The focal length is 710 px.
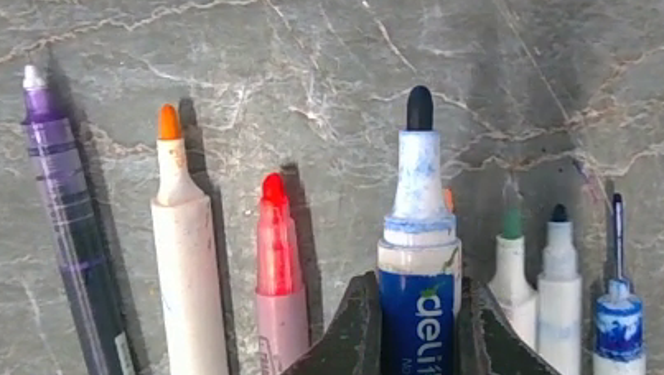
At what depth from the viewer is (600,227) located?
14.6 centimetres

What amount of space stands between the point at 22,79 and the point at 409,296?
0.101 meters

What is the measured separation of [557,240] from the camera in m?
0.146

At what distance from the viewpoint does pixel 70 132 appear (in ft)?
0.542

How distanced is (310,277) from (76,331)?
0.057m

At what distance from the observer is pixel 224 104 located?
15.8 centimetres

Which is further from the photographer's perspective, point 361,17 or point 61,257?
point 61,257

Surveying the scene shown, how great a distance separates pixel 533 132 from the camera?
0.474 feet

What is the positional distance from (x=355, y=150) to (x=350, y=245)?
0.071 feet

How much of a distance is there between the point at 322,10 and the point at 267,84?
19 millimetres

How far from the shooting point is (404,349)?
0.123 metres

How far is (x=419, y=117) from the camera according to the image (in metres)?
0.131

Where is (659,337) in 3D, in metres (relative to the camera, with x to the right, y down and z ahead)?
(0.073, 0.033, 0.148)

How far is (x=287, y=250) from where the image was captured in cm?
15.6

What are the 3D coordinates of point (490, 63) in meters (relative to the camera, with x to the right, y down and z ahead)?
(0.033, -0.025, 0.144)

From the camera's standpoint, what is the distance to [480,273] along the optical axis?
6.08 inches

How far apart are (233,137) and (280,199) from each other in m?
0.018

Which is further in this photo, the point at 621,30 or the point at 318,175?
the point at 318,175

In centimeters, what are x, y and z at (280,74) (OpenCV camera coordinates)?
(-1.0, -2.4, 15.4)
